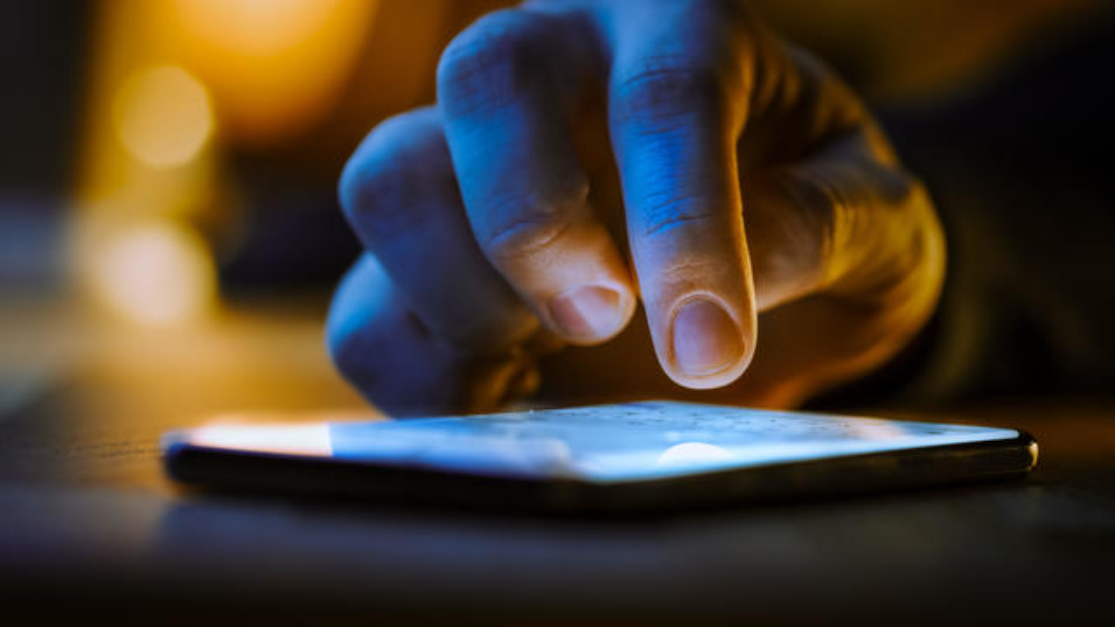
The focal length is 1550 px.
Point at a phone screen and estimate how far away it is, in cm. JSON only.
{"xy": [591, 443], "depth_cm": 25.1}
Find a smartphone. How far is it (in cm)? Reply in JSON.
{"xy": [594, 457], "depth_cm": 23.7}
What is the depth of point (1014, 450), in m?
0.265
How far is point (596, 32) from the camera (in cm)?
35.1
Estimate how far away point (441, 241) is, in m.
0.355
